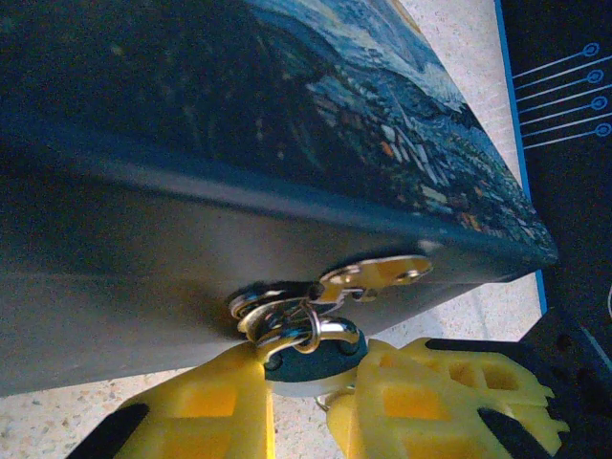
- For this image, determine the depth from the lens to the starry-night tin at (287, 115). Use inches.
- About 2.6 inches from the camera.
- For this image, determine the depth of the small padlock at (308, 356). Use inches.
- About 3.2 inches from the camera.
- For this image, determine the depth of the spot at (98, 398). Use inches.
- About 4.9 inches from the camera.
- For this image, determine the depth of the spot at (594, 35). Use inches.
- About 19.7 inches from the camera.
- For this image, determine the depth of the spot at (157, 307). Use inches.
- About 2.9 inches from the camera.
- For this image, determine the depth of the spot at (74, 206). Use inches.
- About 1.7 inches from the camera.
